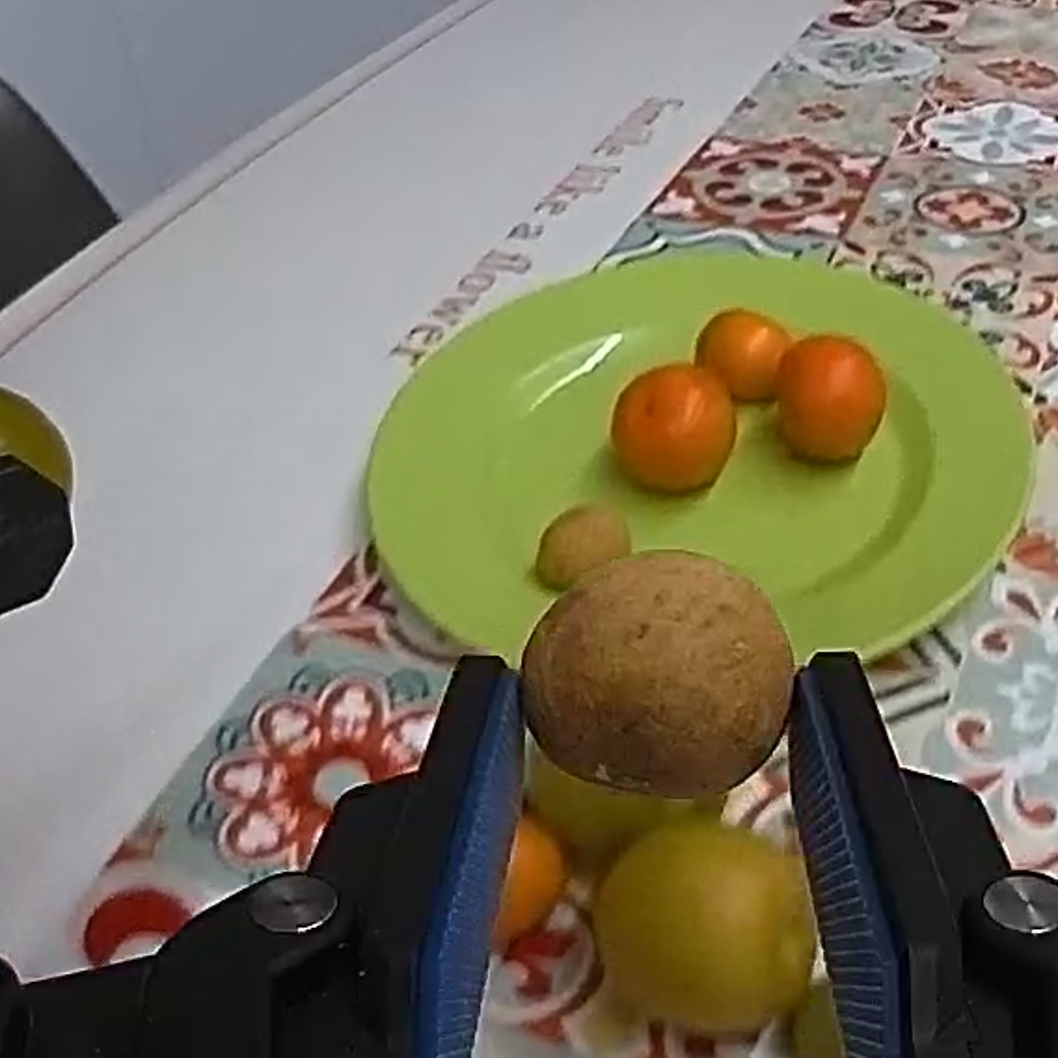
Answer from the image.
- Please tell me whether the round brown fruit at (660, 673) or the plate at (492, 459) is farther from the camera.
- the plate
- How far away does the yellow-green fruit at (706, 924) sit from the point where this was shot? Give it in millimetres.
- 218mm
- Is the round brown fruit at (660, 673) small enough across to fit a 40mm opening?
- yes
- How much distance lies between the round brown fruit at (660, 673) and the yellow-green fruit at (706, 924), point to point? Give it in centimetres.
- 13.5cm
